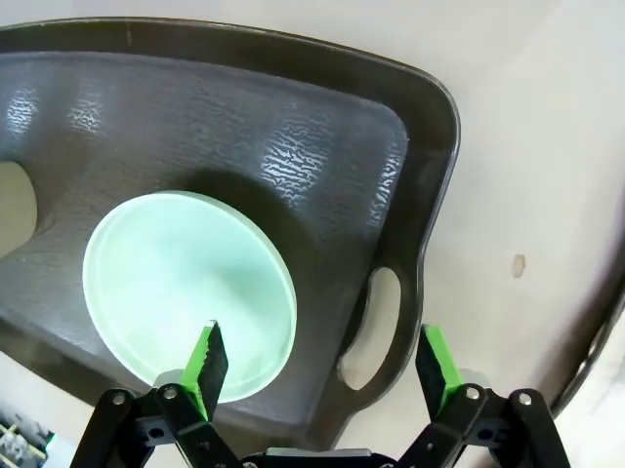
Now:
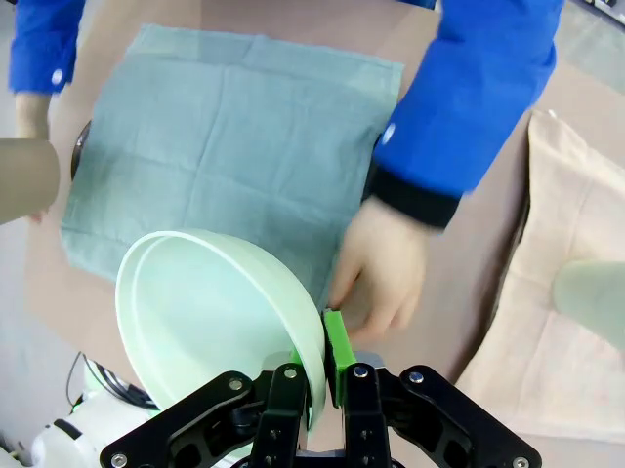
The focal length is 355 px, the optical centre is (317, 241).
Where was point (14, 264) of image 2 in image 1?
out of view
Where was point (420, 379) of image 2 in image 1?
on the gripper
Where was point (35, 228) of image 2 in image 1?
out of view
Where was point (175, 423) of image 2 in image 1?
on the gripper
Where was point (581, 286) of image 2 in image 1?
out of view
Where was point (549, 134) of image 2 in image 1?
out of view
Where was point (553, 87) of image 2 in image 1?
out of view
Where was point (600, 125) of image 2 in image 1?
out of view
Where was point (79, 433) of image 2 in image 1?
out of view
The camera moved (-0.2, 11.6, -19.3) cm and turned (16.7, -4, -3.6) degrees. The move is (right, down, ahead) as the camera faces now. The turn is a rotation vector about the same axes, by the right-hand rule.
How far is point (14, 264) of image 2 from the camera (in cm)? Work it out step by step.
Same point in image 1: out of view, so can't triangulate
Depth ≈ 140.6 cm
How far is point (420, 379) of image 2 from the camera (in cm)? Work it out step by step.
Same point in image 1: it moves with the camera, so can't triangulate
Depth ≈ 11.3 cm
